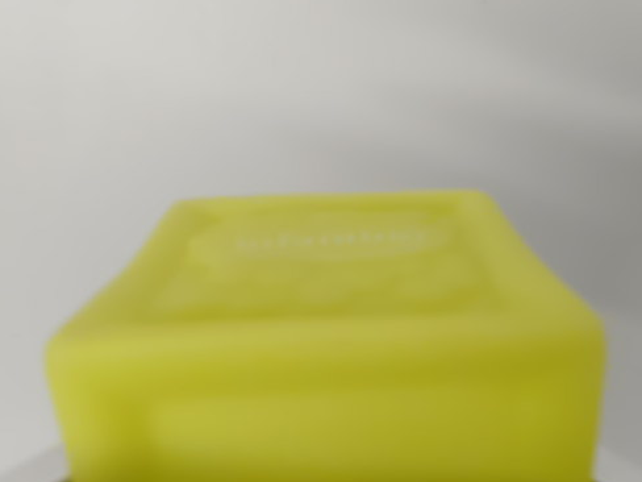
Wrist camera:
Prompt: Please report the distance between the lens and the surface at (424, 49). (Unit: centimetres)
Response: 28.3

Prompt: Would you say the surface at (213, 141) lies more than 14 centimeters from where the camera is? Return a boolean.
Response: true

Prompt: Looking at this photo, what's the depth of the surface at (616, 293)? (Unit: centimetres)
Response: 31.0

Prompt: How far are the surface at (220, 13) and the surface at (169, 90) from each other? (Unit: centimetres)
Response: 4.0

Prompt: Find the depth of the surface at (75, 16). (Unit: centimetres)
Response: 28.9

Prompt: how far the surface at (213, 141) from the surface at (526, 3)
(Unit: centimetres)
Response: 14.7

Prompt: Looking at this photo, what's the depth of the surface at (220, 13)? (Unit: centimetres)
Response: 28.5

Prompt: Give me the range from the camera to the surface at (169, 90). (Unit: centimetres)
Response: 29.5

